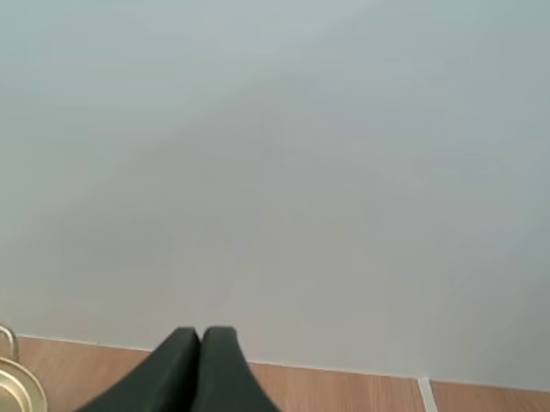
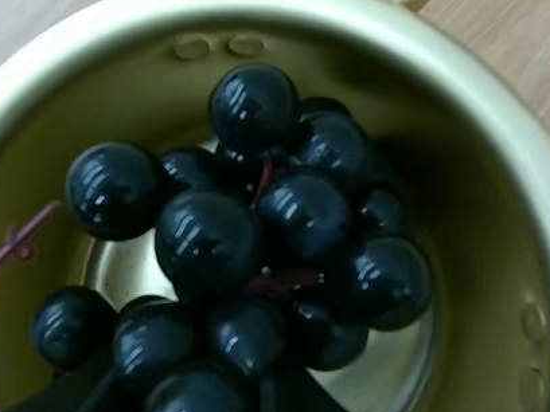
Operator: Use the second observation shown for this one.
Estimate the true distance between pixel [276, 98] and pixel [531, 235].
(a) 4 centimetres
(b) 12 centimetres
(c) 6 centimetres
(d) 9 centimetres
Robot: c
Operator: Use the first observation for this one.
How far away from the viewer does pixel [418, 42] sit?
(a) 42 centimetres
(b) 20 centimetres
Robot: a
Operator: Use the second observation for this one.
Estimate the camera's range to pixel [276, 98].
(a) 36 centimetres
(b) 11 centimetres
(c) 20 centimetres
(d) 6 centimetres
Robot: b
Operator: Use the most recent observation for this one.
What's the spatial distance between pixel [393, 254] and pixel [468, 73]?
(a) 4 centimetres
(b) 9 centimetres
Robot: a
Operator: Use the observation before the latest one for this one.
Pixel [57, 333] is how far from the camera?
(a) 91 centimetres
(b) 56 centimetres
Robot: b
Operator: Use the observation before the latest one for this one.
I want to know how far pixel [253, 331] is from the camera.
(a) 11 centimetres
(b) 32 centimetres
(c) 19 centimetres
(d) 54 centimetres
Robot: d
